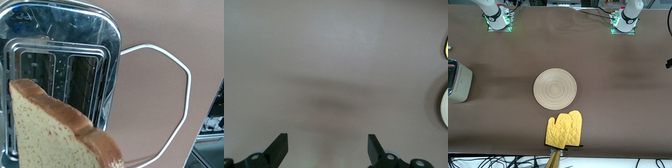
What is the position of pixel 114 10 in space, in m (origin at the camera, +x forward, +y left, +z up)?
(0.471, -0.006, 0.138)

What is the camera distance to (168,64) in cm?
56.8

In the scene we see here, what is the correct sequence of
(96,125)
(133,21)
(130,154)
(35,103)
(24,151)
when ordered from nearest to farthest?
(35,103)
(24,151)
(96,125)
(133,21)
(130,154)

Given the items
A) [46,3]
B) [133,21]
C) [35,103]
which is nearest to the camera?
[35,103]

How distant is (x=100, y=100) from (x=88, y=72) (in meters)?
0.040

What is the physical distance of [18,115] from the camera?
21.1cm

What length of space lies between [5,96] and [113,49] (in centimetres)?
13.9

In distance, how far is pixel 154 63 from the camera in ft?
1.810

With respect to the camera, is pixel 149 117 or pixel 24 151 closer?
pixel 24 151

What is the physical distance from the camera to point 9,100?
28.7 centimetres

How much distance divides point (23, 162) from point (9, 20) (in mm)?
141

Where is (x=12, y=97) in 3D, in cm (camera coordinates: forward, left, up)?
(21.0, 8.5, -1.2)

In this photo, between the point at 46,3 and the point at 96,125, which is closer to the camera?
the point at 46,3

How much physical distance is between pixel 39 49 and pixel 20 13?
0.134ft

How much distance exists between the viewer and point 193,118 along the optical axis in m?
0.680

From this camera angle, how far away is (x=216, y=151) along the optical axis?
6.984ft

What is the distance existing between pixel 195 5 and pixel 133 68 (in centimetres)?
18.8

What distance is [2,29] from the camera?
0.252 metres

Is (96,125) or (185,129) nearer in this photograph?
(96,125)

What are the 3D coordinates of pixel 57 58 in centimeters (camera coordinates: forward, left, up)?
(28.3, 6.3, 2.8)

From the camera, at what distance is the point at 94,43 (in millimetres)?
290

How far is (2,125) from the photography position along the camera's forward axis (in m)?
0.301

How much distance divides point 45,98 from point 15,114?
0.146 ft
